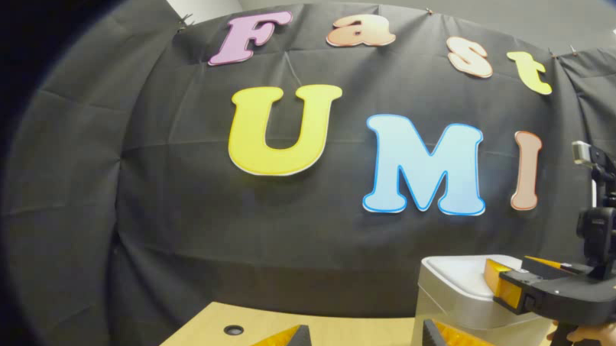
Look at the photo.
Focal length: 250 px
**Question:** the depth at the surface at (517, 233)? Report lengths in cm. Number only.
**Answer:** 51.2

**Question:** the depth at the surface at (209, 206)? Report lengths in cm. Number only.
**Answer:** 66.5

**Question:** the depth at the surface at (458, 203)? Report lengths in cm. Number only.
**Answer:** 56.1

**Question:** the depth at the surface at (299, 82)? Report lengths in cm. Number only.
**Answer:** 70.4

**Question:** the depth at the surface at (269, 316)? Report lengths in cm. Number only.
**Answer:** 58.0

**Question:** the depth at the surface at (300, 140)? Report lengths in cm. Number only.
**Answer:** 66.2

